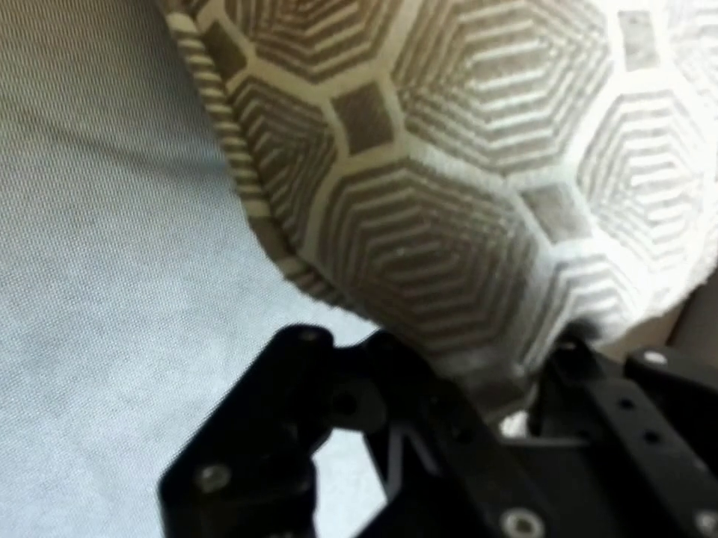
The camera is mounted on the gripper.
How far from the camera would you say pixel 51,29 is?
=> 0.237 metres.
Which of pixel 194,418 and pixel 588,498 is at the front, depth-wise?
=> Pixel 588,498.
What is the direct line distance between pixel 695,468 and pixel 123,365?
=> 0.260 metres.
how far is pixel 588,498 from pixel 146,388 in real life
=> 0.248 metres.
How far away from the viewer does pixel 695,468 sit?
=> 0.078 metres.
Say how far pixel 194,418 is from pixel 241,363.
=> 0.038 metres.
How far is pixel 146,388 from where the picture was taken?
=> 0.284 metres.
